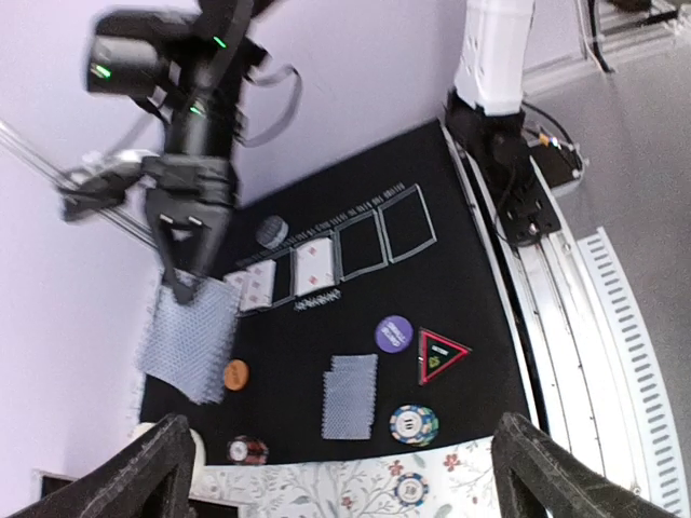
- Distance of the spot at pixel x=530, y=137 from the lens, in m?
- 0.463 meters or so.
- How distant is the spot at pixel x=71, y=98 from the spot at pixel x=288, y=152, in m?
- I get 0.440 meters.
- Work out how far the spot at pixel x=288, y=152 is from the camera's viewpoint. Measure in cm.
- I'd estimate 66.2 centimeters.
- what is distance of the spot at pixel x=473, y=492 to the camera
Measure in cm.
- I'd say 30.1 centimeters.
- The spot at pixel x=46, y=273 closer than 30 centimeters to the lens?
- no
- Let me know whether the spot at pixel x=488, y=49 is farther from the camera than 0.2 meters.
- yes
